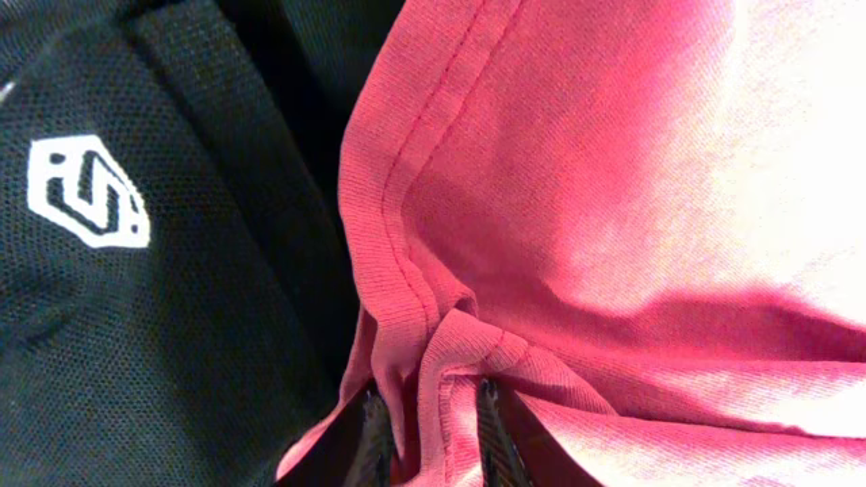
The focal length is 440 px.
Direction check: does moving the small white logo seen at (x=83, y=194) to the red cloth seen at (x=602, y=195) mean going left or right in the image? Right.
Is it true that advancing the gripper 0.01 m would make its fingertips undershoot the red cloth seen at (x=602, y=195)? Yes.
